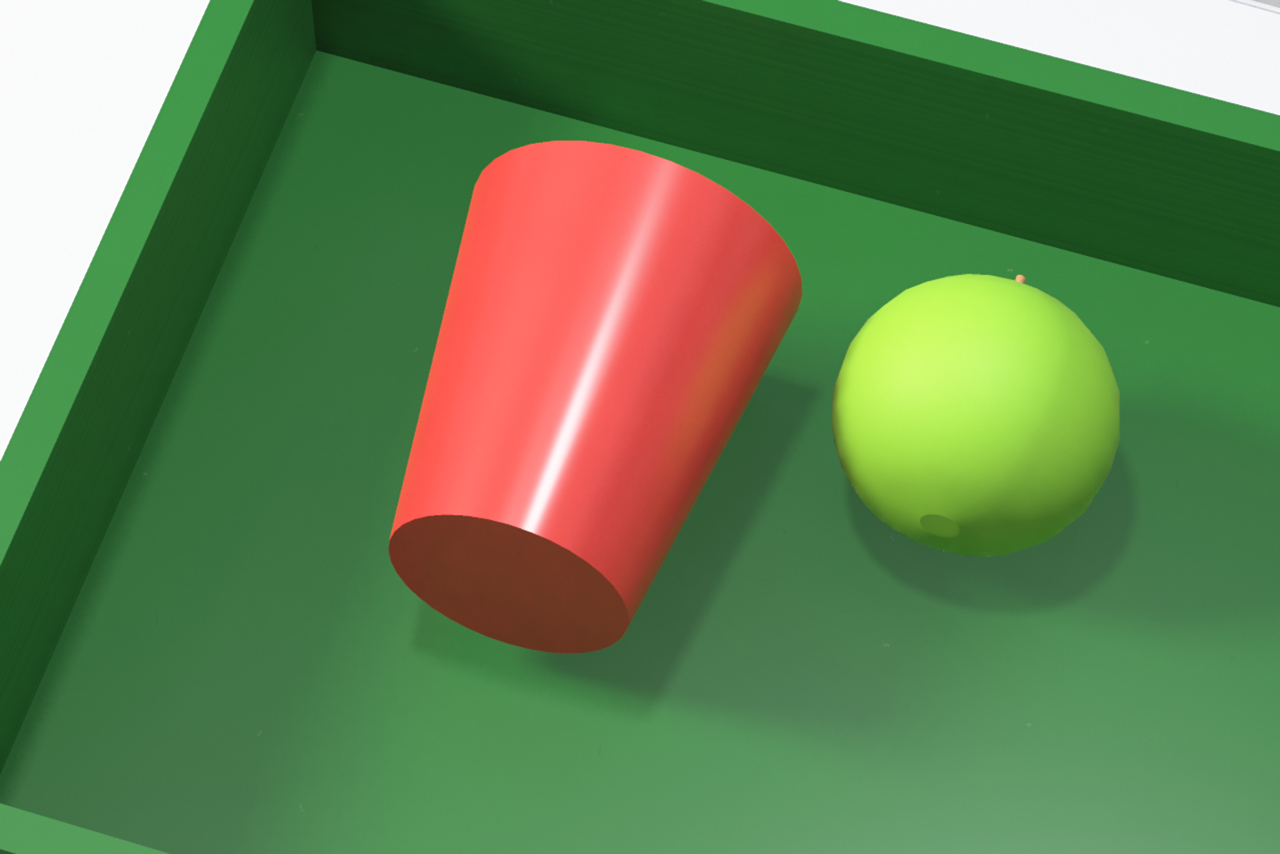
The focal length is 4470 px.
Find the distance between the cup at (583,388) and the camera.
111.7 cm
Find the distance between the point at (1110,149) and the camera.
119.0 cm
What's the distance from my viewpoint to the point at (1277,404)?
121.2 cm
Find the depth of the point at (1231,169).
118.0 cm
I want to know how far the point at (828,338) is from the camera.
122.2 cm
